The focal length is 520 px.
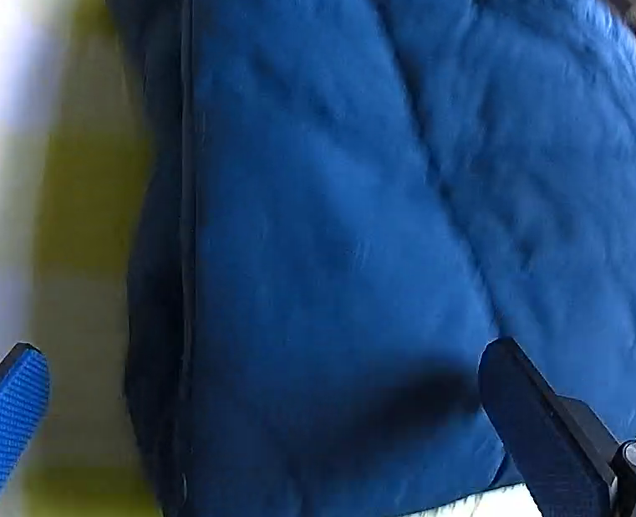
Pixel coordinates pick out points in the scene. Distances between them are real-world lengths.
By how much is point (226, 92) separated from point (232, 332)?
0.213 feet

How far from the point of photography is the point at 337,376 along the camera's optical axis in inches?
4.36

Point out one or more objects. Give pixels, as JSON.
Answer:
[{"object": "blue padded garment", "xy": [387, 195]}]

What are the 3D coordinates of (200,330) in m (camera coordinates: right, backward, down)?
(-0.024, -0.107, 0.016)

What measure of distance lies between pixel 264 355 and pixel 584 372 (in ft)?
0.356

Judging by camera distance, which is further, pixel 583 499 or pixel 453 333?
pixel 453 333

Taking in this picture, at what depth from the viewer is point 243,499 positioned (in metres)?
0.099

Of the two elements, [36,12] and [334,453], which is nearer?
[334,453]

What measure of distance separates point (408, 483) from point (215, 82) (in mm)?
114

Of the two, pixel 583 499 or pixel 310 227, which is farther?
pixel 310 227

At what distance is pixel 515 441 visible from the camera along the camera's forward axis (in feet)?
0.323

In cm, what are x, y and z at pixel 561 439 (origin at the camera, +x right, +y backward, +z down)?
(4.4, -8.2, 3.3)

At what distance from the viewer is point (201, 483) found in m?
0.096

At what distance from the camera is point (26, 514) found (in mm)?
102

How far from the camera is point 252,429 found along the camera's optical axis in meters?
0.102

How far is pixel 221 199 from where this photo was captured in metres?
0.118

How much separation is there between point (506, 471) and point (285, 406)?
65mm

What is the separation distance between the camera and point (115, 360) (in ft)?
0.440
